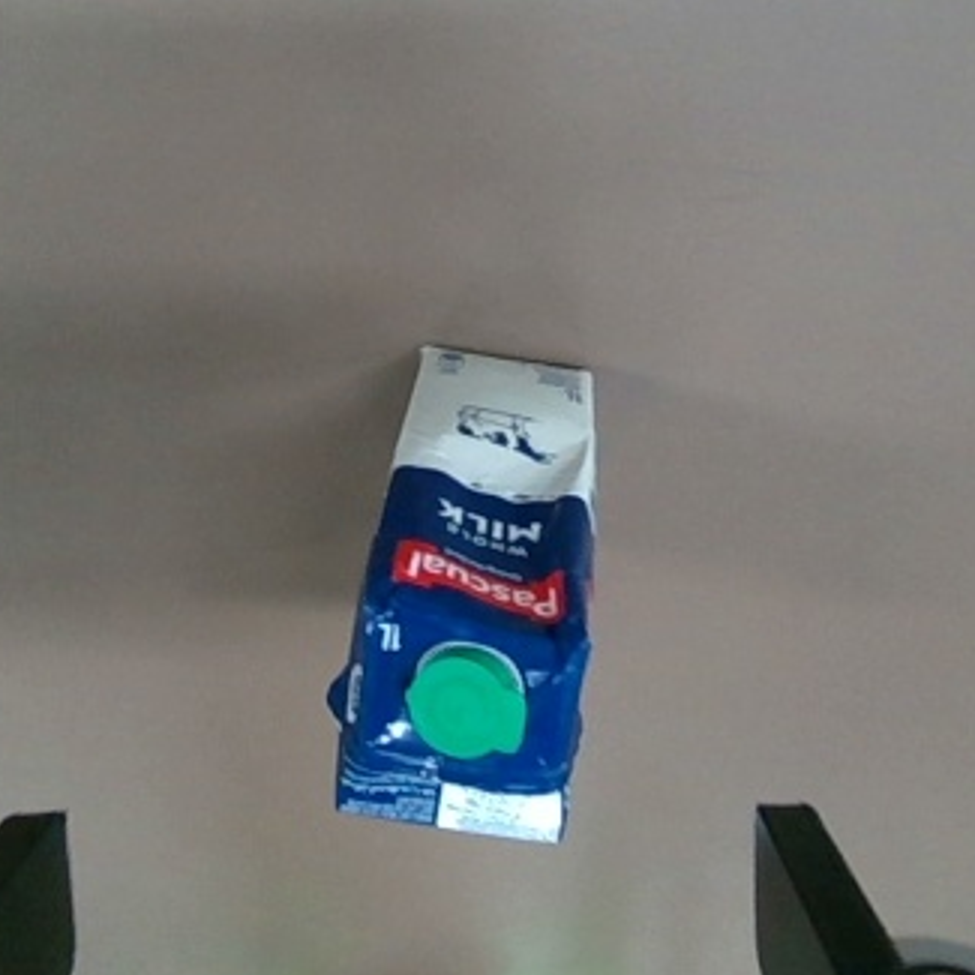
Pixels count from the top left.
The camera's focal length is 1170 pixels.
After a 20 cm push forward along its pointing axis, is the end effector still shy of the green cap? Yes or no? no
How far must I translate sideways so my jaws align with the green cap? Tell me briefly. Best guess: 0.6 cm right.
